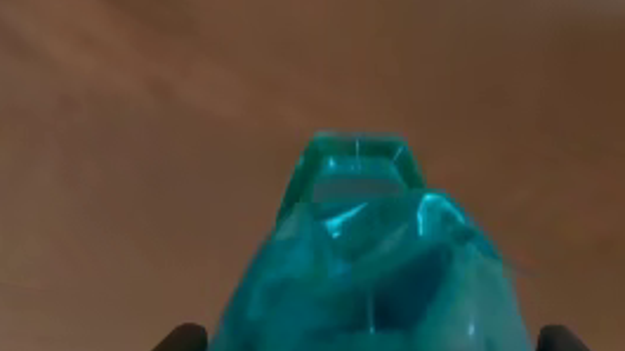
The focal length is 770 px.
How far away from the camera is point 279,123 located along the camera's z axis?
1.721 feet

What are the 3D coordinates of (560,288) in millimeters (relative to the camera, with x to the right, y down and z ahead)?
(260, 117, 802)

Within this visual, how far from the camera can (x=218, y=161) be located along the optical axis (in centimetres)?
49.3

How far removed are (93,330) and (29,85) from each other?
0.141 m

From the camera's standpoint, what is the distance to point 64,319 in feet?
1.417

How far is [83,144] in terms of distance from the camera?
0.430 meters

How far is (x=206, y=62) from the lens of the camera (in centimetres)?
48.0

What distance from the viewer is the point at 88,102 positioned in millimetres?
430

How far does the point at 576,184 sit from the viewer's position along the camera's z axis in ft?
2.683

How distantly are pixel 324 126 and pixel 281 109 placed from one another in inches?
1.68

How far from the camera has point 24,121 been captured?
1.339 feet

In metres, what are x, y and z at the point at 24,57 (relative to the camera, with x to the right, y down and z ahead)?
(-0.150, -0.062, 0.405)

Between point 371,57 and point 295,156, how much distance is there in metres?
0.107

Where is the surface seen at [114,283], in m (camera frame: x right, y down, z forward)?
(-0.112, 0.060, 0.451)

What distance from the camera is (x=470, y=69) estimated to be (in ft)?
2.209

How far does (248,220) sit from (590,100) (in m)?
0.487

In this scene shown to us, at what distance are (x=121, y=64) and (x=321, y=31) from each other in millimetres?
162
